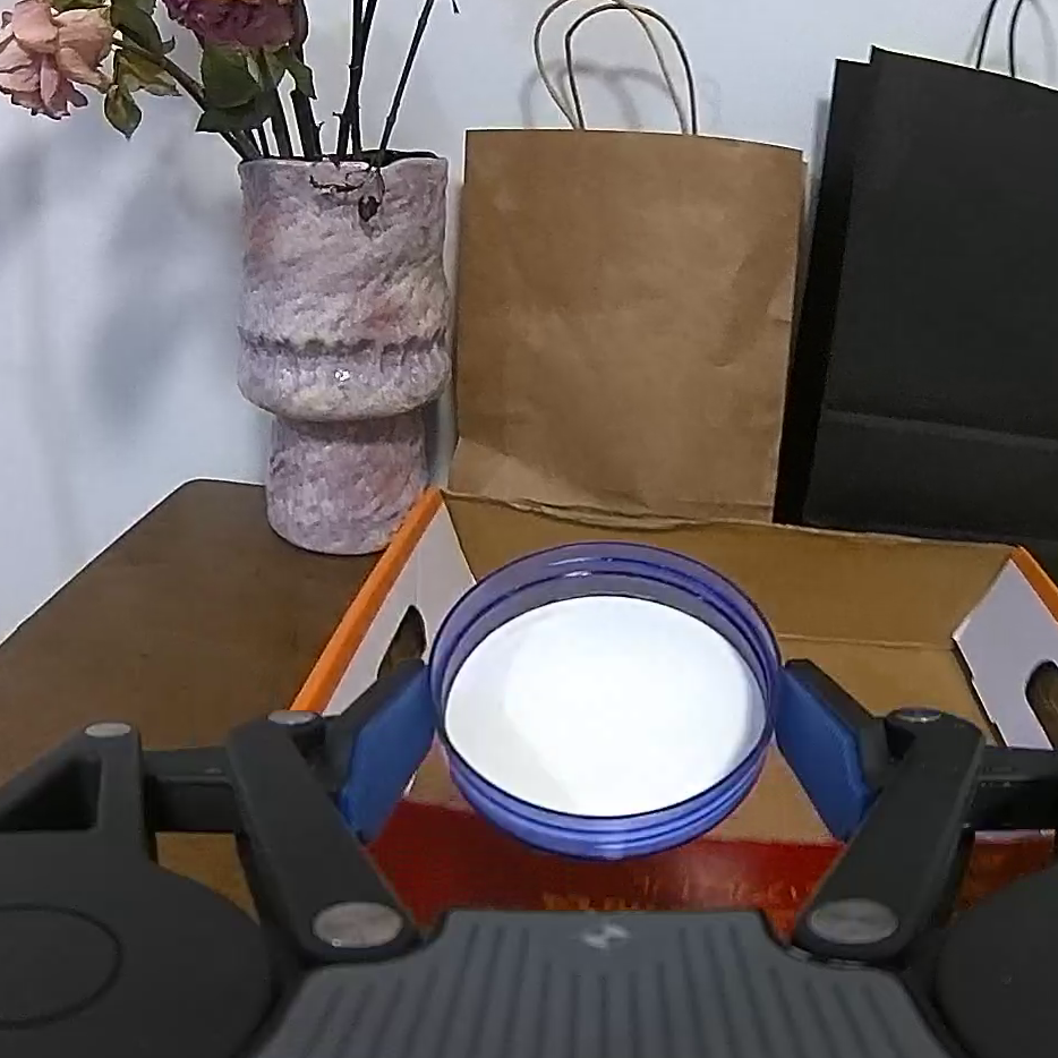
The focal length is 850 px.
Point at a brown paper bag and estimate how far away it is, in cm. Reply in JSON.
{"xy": [625, 326], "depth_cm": 49.1}
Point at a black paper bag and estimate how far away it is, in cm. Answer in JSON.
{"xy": [1022, 304], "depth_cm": 42.4}
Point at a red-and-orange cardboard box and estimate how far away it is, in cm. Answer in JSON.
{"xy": [1022, 626], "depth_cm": 40.4}
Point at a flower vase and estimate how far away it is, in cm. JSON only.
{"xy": [342, 349], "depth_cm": 44.9}
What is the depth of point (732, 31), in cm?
48.3
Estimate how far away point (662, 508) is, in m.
0.512
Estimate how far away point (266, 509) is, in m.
0.559
